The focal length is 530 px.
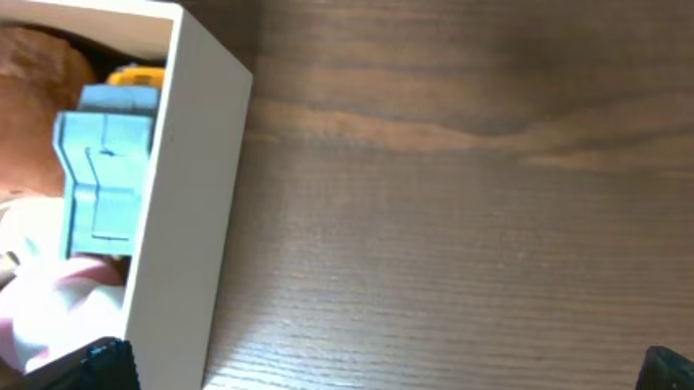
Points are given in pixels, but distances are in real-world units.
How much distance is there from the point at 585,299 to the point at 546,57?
0.452 ft

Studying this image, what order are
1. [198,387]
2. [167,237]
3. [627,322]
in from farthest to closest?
[198,387]
[627,322]
[167,237]

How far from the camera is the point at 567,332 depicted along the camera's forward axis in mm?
285

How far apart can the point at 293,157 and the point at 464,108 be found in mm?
102

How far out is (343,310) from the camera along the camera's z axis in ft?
0.985

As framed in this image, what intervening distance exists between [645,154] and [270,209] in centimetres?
21.4

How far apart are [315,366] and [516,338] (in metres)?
0.113

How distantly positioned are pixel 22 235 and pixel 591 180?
324mm

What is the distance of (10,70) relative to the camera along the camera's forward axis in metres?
0.241

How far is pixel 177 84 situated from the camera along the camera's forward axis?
0.711 ft

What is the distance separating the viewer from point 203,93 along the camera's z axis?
0.804ft

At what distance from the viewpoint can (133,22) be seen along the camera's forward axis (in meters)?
0.232

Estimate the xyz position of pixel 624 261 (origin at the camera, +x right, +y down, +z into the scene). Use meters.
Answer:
(0.154, 0.037, 0.284)

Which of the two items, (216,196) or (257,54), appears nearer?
(216,196)

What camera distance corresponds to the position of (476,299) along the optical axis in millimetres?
292

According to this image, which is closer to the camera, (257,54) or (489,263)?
(489,263)

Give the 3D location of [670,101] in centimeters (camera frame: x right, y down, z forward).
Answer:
(18.2, -5.2, 28.5)

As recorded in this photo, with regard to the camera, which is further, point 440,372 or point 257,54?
point 257,54

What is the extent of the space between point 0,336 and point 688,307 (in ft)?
1.168

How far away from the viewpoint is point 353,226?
30.2cm

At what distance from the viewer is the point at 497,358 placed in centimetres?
28.9

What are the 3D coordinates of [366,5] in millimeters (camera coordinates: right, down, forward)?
(12, -111, 309)

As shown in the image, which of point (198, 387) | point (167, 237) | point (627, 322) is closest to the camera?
point (167, 237)
